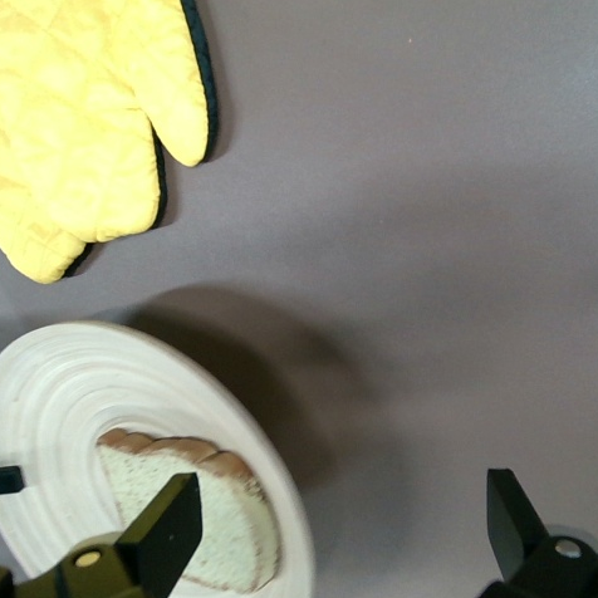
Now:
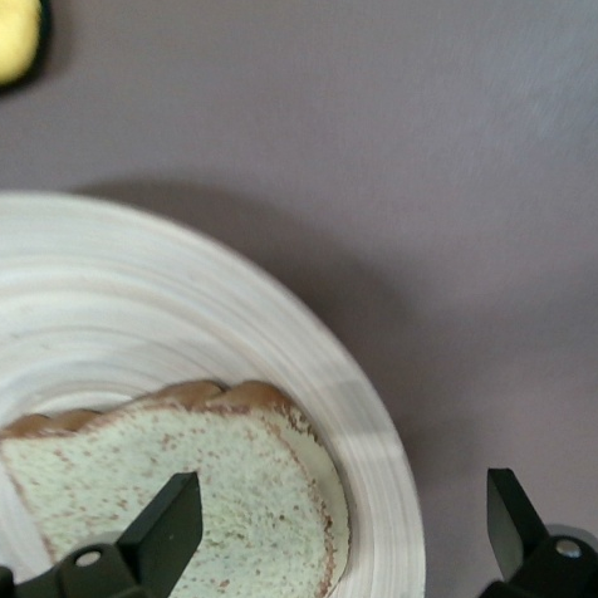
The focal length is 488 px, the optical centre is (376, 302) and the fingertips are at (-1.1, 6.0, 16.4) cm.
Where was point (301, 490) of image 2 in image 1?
[246, 528]
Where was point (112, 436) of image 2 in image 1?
[154, 462]
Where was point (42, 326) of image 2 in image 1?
[124, 384]
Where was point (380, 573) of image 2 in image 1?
[290, 584]
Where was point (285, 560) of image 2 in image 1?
[236, 562]
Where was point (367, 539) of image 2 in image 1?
[286, 563]
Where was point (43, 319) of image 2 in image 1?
[125, 382]
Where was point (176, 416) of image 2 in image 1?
[186, 464]
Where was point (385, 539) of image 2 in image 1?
[294, 566]
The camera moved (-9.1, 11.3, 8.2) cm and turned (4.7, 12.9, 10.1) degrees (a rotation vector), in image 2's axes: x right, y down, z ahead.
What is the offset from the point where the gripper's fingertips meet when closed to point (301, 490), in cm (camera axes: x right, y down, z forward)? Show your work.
Match in image 1: (246, 528)
Lens distortion: small
Without the rotation = (246, 528) rotated by (-4.7, -12.9, -10.1) degrees = (163, 633)
Parallax in y = 633 − 490 = 143 px
Pixels from centre = 633 − 302 = 331 px
Depth = (focal length × move down − pixels from centre × move ahead) / parallax = (488 × 11.3 − 331 × 8.2) / 143 = (5514.4 − 2714.2) / 143 = 2800.2 / 143 = 19.6 cm
Right of the camera = (x − centre x) × depth / focal length = (301 − 376) × 19.6 / 488 = -3.0 cm
Down from the camera = (y − centre y) × depth / focal length = (490 − 302) × 19.6 / 488 = 7.6 cm
From the fingertips = (right, down, depth) − fingertips = (-3.0, 7.6, 19.6) − (-1.1, 6.0, 16.4) = (-1.9, 1.6, 3.2) cm
If I closed now, would that point be between the fingertips? no
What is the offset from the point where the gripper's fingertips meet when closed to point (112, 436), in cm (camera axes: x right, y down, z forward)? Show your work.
Match in image 1: (154, 462)
Lens distortion: small
Without the rotation = (154, 462) rotated by (-4.7, -12.9, -10.1) degrees = (36, 588)
Parallax in y = 588 − 436 = 152 px
Pixels from centre = 588 − 302 = 286 px
Depth = (focal length × move down − pixels from centre × move ahead) / parallax = (488 × 11.3 − 286 × 8.2) / 152 = (5514.4 − 2345.2) / 152 = 3169.2 / 152 = 20.8 cm
Right of the camera ≈ -11.4 cm
Down from the camera ≈ 5.8 cm
From the fingertips = (right, down, depth) − fingertips = (-11.4, 5.8, 20.8) − (-1.1, 6.0, 16.4) = (-10.3, -0.2, 4.4) cm
If I closed now, would that point be between the fingertips? no
